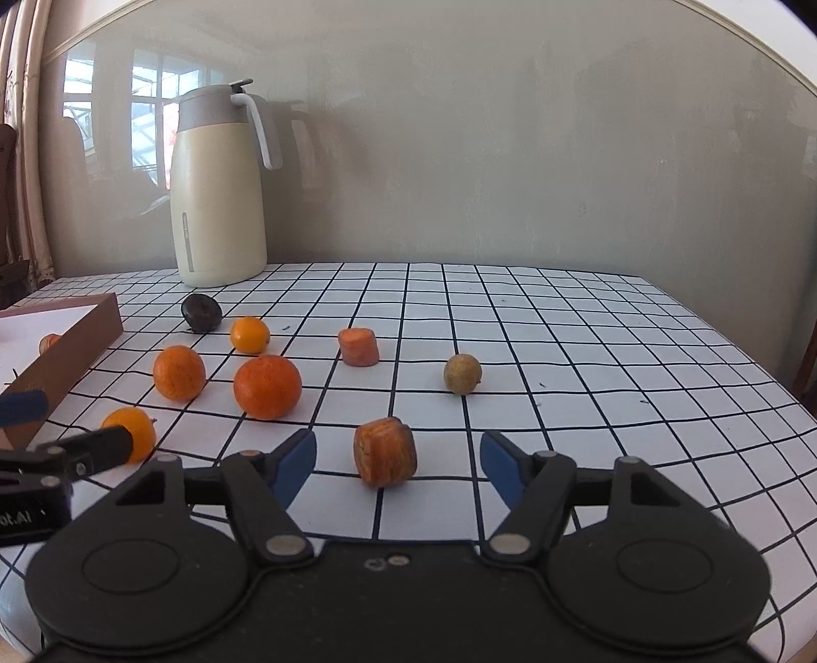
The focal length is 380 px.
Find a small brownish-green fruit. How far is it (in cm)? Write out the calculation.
Pixel: (462, 373)
Opposite edges: (462, 353), (462, 395)
Apparent size = 395 − 353 = 42 px
True size ≈ 2.7 cm
Distance = focal length × true size / apparent size = 380 × 2.7 / 42 = 24.4 cm
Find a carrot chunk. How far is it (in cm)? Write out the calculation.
Pixel: (386, 451)
Opposite edges: (354, 459), (415, 447)
Apparent size = √((415 − 354)² + (459 − 447)²) = 62 px
True size ≈ 3.0 cm
Distance = focal length × true size / apparent size = 380 × 3.0 / 62 = 18.4 cm
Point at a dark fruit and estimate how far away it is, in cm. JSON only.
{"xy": [202, 312], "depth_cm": 33.0}
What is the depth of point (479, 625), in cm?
4.0
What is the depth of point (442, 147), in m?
0.497
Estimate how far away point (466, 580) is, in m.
0.049
